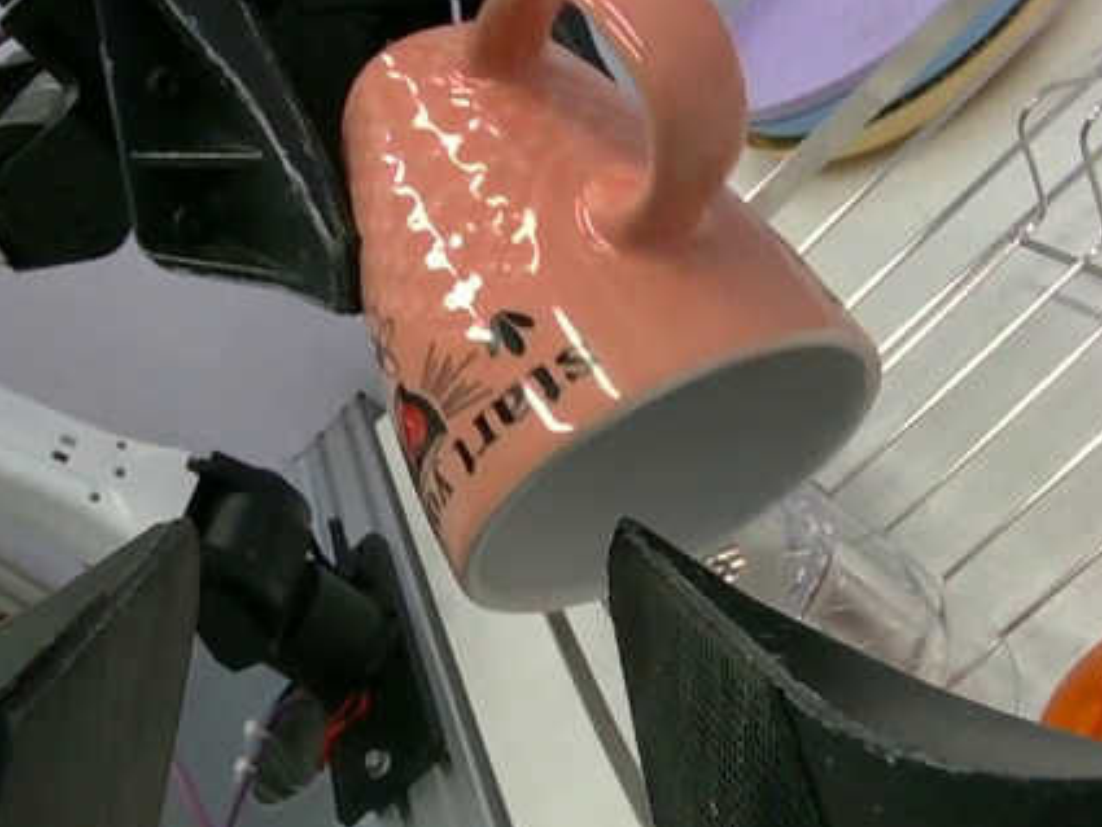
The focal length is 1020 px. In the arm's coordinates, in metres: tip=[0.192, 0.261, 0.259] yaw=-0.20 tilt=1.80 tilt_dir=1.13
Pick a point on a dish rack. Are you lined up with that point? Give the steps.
Dish rack: at (1022, 257)
Where the gripper would land if lowered vertically: (515, 599)
Offset right in the image ≈ 0.123 m
Offset up in the image ≈ 0.263 m
Image right, in the arm's axes = (cos(yaw), sin(yaw)) = (cos(-0.20), sin(-0.20)) = (0.980, -0.199)
Image up, in the arm's axes = (-sin(yaw), cos(yaw)) = (0.199, 0.980)
Move = offset right × image right + offset up × image up = 0.123 × (0.980, -0.199) + 0.263 × (0.199, 0.980) = (0.173, 0.233) m
Goal = tip + move = (0.192, 0.261) + (0.173, 0.233) = (0.365, 0.494) m
Distance to move = √(0.173² + 0.233²) = 0.290 m
Lined up (within 0.02 m)? 0.290 ≥ 0.02, so no
